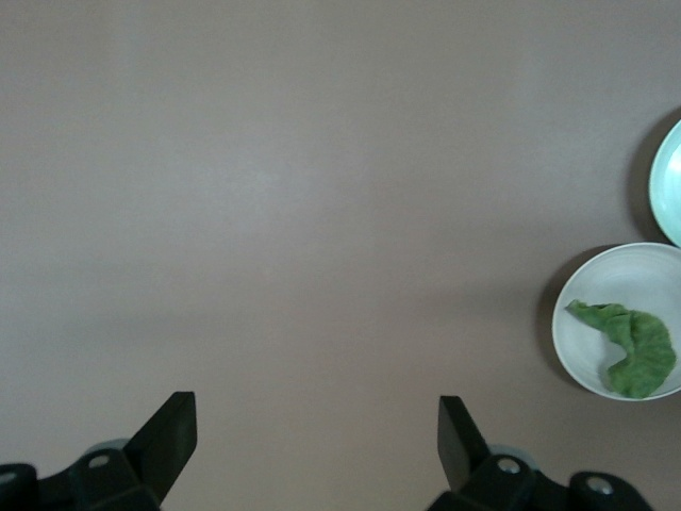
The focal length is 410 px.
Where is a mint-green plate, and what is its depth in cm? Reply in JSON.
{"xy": [665, 175], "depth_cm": 48.3}
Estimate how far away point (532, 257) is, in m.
0.524
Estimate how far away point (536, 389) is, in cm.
54.6
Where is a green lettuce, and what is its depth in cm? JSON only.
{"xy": [636, 330], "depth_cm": 50.2}
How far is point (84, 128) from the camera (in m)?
0.564
